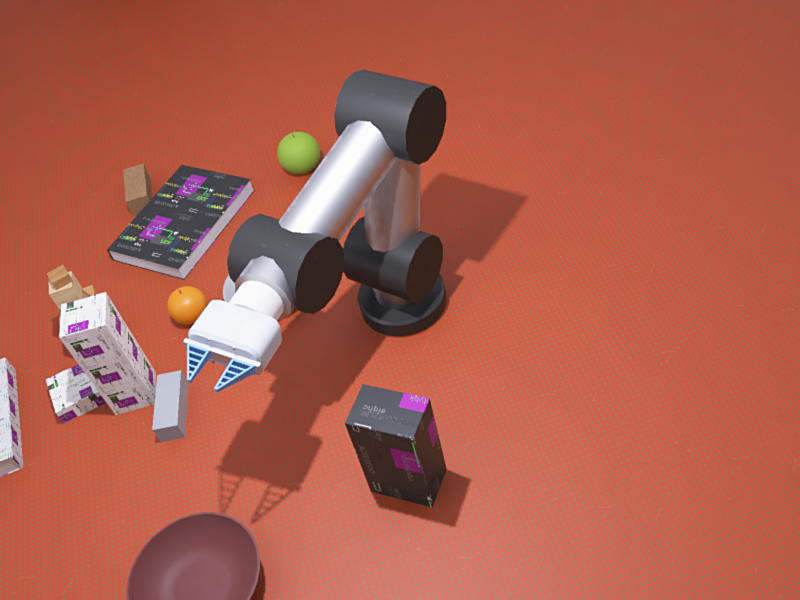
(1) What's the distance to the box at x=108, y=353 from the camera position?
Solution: Roughly 4.2 ft from the viewpoint.
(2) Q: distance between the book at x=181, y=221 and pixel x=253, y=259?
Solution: It comes to 1.7 ft.
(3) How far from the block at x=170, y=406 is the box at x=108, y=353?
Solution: ~0.4 ft
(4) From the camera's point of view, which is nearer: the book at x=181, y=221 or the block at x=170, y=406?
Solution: Should be the block.
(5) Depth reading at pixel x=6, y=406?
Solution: Around 4.5 ft.
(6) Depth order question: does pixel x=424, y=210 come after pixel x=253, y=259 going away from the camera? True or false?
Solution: true
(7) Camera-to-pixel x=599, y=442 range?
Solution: Roughly 3.9 ft.
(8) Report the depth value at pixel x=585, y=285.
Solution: Estimated at 4.6 ft.
